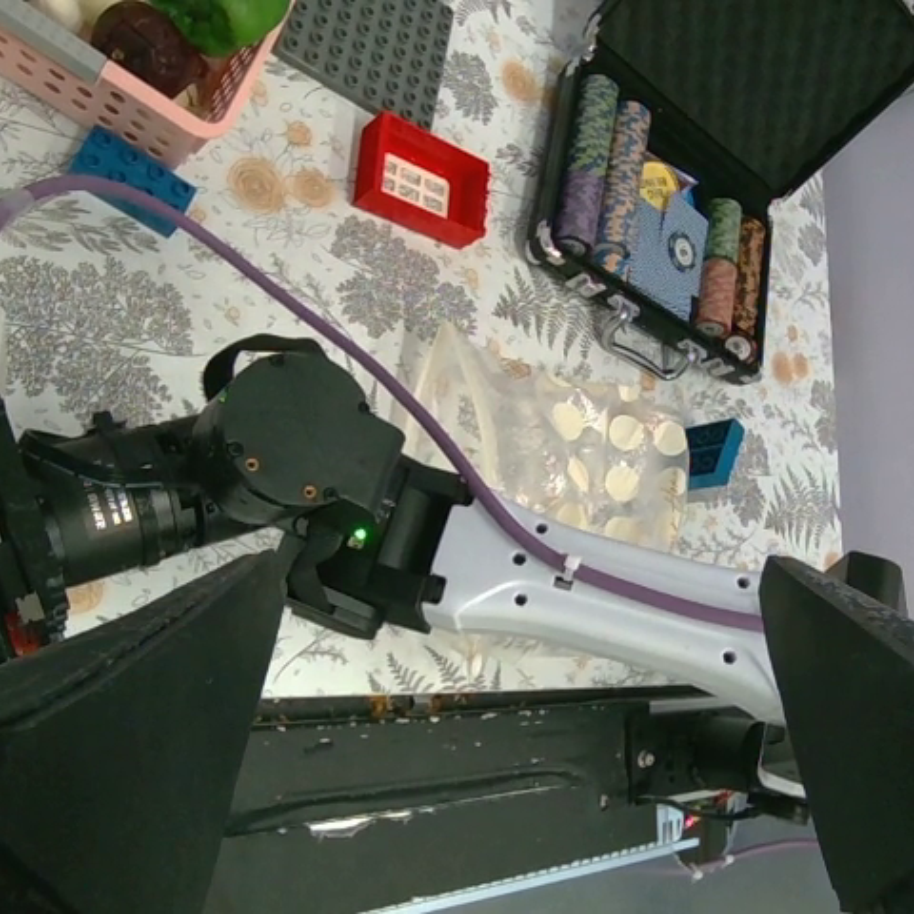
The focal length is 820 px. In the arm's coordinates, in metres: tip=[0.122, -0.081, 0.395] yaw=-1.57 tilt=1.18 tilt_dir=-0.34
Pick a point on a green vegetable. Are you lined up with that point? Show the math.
Green vegetable: at (214, 39)
Spot straight below the gripper: (68, 599)
Error right in the picture ~ 0.026 m
Error up in the picture ~ 0.311 m
Picture right, in the arm's axes = (cos(yaw), sin(yaw)) = (cos(-1.57), sin(-1.57)) = (0.001, -1.000)
Picture up, in the arm's axes = (-sin(yaw), cos(yaw)) = (1.000, 0.001)
Move = error right * picture right + error up * picture up = 0.026 * (0.001, -1.000) + 0.311 * (1.000, 0.001) = (0.311, -0.026) m
Goal = tip + move = (0.122, -0.081) + (0.311, -0.026) = (0.433, -0.107) m
Distance to move = sqrt(0.311**2 + (-0.026)**2) = 0.312 m
Lined up (within 0.02 m)? 0.312 >= 0.02, so no
